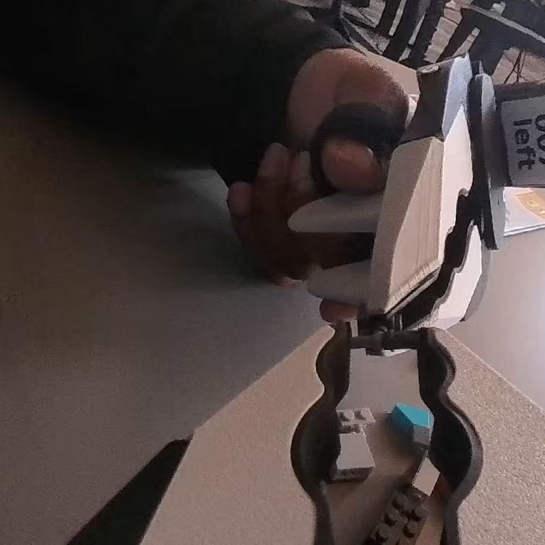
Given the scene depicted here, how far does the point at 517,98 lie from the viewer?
0.251 metres

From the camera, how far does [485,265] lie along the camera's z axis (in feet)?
0.777

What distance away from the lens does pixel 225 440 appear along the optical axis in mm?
95

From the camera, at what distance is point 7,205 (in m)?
0.286

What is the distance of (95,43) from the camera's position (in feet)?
1.086
